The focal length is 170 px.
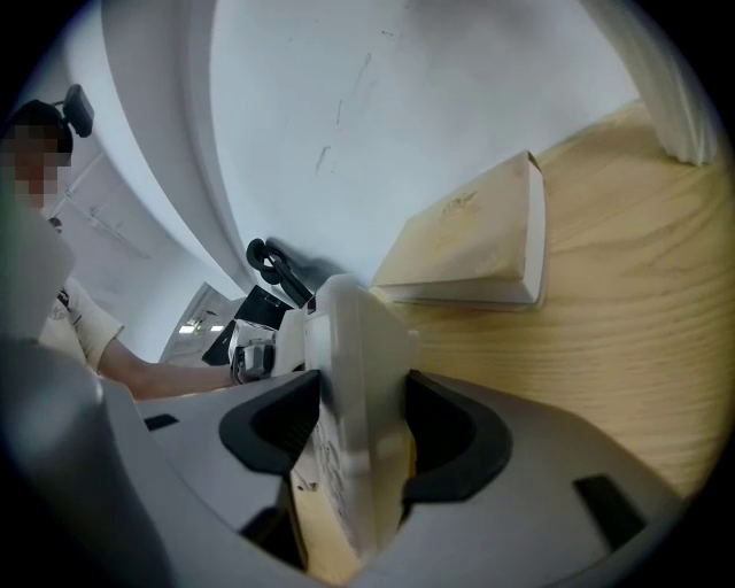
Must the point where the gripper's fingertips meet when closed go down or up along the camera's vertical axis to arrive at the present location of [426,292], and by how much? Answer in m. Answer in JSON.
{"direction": "up", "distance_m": 0.051}

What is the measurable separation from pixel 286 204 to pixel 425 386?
0.545 meters

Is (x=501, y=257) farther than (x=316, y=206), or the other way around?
(x=316, y=206)

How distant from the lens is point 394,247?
0.279 metres

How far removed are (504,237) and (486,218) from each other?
0.034 meters

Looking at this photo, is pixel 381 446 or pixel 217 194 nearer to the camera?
pixel 381 446

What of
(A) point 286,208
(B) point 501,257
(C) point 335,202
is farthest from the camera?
(A) point 286,208

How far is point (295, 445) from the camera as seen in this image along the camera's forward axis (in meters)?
0.063

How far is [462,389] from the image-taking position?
0.211 ft

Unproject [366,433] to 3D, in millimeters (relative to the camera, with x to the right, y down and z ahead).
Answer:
(0, 71, 71)

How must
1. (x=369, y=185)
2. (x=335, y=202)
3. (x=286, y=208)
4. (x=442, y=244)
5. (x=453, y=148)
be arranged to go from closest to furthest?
(x=442, y=244) < (x=453, y=148) < (x=369, y=185) < (x=335, y=202) < (x=286, y=208)

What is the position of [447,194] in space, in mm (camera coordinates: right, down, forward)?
(128, -153, 242)

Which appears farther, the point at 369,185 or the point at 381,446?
the point at 369,185

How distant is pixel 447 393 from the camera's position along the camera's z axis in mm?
63

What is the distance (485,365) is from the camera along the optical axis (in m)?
0.108

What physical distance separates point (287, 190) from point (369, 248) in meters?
0.270

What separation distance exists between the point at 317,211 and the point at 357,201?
0.455ft

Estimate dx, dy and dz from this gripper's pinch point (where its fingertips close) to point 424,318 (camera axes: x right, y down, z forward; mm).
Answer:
(72, -21, 85)

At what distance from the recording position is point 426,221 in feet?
0.743

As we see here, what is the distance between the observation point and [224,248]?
3.388 feet

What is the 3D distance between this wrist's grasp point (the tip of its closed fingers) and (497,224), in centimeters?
14.9

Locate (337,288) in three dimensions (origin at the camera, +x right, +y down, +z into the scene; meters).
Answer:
(-0.015, -0.001, 0.086)

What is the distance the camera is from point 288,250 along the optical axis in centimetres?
72.7

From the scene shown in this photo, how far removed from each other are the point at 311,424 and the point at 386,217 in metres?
0.362

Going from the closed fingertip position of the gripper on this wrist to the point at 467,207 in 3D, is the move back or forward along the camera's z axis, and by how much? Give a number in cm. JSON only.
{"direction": "forward", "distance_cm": 4.7}

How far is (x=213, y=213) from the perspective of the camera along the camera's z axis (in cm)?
69.1

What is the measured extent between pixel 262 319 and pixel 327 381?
1720 mm
